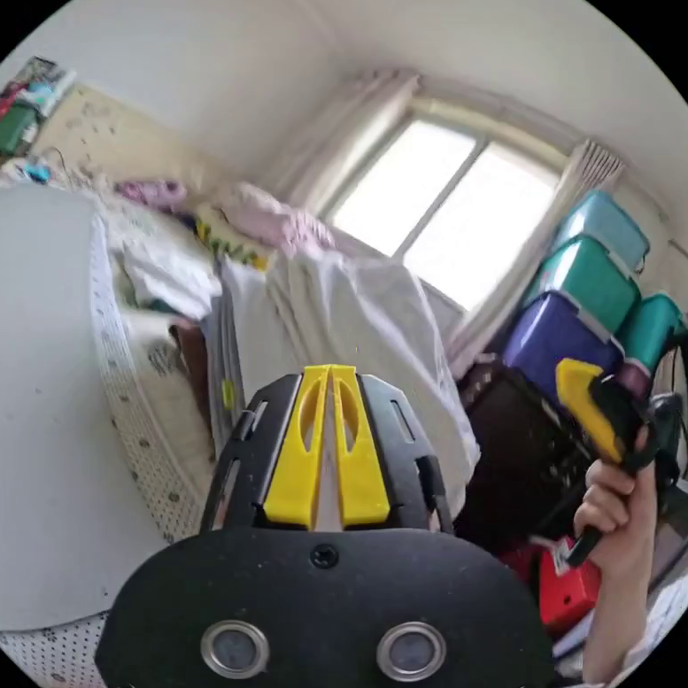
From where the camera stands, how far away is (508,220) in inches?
60.36

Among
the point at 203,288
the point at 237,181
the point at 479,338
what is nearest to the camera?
the point at 203,288

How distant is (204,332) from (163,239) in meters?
0.892

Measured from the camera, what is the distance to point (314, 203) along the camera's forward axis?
1866 millimetres

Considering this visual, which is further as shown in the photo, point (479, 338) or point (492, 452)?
point (479, 338)

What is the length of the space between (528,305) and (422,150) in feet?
5.981

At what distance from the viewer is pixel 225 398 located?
242 mm

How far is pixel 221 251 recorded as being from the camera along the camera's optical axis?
4.056 feet

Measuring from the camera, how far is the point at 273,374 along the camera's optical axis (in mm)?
262

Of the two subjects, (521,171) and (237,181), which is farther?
(237,181)

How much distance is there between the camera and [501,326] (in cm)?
113.3

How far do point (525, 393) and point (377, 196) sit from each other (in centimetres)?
195.3

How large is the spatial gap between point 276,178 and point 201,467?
96.40 inches

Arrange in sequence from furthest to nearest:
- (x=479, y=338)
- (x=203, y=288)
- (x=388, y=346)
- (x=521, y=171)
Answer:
1. (x=521, y=171)
2. (x=479, y=338)
3. (x=203, y=288)
4. (x=388, y=346)

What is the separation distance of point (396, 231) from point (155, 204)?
184.6 cm

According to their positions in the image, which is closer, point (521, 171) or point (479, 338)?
point (479, 338)

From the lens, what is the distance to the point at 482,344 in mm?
1151

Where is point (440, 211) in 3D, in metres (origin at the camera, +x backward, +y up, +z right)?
(-1.747, 1.056, 0.768)

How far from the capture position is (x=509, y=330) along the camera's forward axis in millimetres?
1110

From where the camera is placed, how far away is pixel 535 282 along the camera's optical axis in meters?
1.048

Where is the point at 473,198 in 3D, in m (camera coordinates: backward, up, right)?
(-1.651, 1.163, 1.031)

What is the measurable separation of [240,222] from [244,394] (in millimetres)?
1422

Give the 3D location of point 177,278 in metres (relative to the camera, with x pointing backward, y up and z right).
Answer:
(-0.517, 0.167, -0.405)
